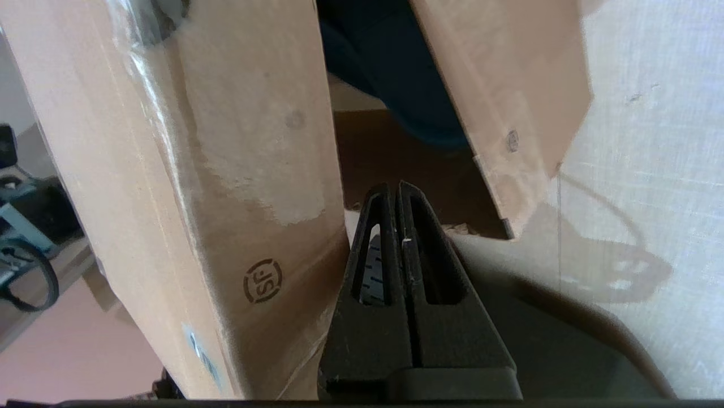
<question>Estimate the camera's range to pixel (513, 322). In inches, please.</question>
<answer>~17.2 inches</answer>
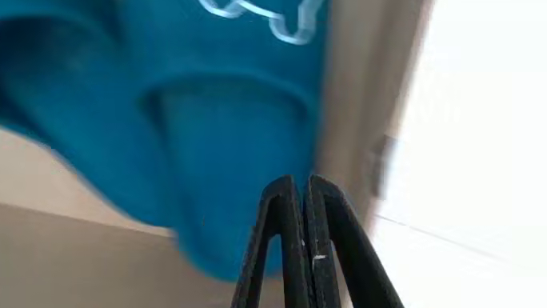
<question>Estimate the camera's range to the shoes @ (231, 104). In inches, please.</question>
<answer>~11.2 inches</answer>
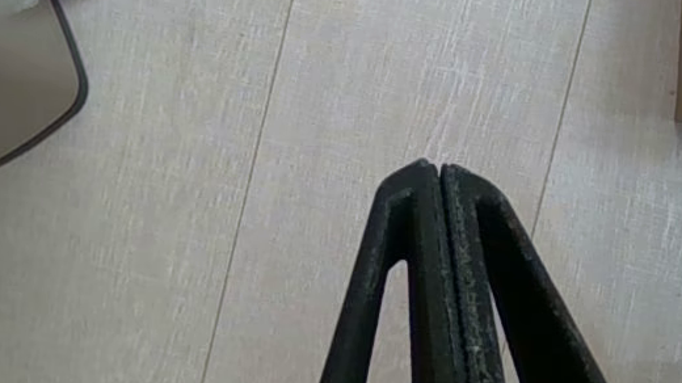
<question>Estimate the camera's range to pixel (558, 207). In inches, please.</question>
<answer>~22.1 inches</answer>
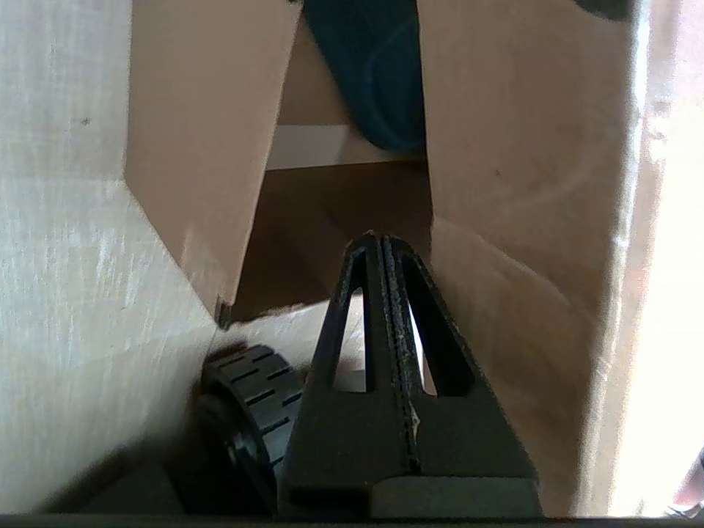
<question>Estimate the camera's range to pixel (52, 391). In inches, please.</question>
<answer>~11.6 inches</answer>
